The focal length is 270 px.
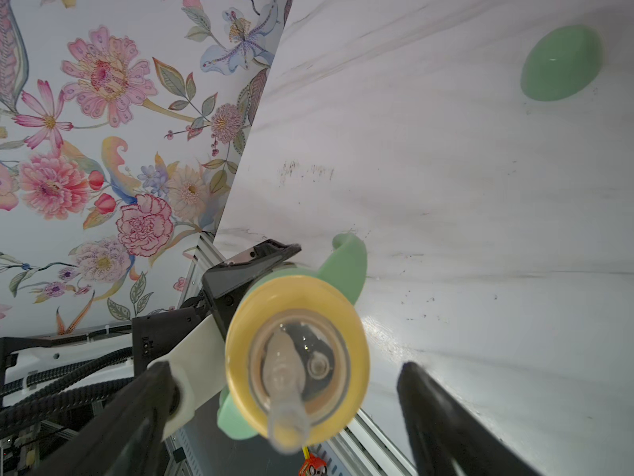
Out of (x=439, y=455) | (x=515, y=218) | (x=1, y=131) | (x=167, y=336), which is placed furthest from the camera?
(x=1, y=131)

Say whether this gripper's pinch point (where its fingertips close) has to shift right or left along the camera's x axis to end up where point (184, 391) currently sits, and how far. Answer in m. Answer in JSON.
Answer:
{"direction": "left", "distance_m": 0.069}

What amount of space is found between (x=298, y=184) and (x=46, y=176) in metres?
0.476

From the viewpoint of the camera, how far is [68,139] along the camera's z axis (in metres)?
0.433

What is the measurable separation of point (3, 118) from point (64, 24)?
0.174 metres

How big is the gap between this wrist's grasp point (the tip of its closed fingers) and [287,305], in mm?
25

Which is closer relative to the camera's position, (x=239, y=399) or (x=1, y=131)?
(x=239, y=399)

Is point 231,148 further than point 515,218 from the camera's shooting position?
Yes

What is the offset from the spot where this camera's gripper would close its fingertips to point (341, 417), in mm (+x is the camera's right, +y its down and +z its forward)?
(20, 13, 4)

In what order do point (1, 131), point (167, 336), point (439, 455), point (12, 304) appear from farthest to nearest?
point (12, 304), point (1, 131), point (167, 336), point (439, 455)

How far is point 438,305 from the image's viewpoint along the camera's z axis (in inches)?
14.62

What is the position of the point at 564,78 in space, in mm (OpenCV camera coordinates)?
(242, -147, 292)

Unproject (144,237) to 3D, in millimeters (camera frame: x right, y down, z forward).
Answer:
(-435, -2, 617)

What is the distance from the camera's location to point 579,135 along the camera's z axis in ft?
1.008

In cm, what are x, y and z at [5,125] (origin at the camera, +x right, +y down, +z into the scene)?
(-51.2, -17.2, 36.7)

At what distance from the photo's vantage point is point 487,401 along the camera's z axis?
1.109ft

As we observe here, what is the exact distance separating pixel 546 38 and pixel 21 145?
0.740 m

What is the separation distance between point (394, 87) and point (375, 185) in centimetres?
14.4

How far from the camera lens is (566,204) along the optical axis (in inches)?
12.19

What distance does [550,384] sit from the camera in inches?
12.20

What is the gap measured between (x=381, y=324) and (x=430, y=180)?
20.4 centimetres

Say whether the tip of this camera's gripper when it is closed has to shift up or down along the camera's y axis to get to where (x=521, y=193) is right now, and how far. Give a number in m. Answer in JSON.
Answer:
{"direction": "up", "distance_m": 0.095}

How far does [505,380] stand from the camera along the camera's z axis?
1.083ft

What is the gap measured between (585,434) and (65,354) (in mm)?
518

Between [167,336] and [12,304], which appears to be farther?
[12,304]

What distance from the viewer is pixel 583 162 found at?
0.304 meters

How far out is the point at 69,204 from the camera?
0.475 meters
